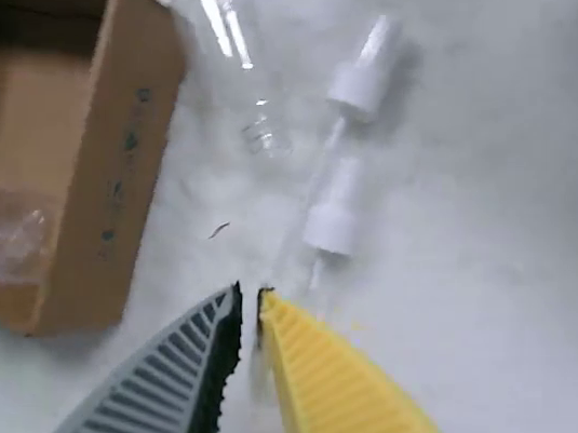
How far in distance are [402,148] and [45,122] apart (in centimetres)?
21.6

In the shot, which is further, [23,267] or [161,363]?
[23,267]

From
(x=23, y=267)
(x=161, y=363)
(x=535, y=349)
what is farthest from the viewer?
(x=23, y=267)

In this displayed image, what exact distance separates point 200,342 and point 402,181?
0.128 m

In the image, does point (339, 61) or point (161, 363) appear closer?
point (161, 363)

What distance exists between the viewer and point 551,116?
0.187 metres

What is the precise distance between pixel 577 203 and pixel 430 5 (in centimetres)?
9.9

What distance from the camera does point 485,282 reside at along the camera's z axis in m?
0.190

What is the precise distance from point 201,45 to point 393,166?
0.124 meters

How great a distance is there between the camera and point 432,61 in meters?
0.207

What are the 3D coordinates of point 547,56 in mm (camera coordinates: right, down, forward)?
(98, -61, 190)

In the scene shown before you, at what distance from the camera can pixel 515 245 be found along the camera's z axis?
0.614 ft

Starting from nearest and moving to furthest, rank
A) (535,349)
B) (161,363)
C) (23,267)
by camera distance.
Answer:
(161,363), (535,349), (23,267)

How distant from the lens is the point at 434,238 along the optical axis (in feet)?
0.655

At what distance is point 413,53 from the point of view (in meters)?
0.210

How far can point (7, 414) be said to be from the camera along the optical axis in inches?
11.77

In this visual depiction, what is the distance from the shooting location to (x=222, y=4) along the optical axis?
0.838 feet

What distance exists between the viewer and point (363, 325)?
0.208 m

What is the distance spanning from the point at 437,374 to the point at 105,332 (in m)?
0.177

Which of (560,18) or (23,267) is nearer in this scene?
(560,18)

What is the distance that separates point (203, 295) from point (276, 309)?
0.123 metres

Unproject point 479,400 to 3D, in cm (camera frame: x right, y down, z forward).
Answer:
(7.3, 7.1, 18.8)

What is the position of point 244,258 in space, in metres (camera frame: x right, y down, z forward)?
(-0.022, 0.020, 0.235)
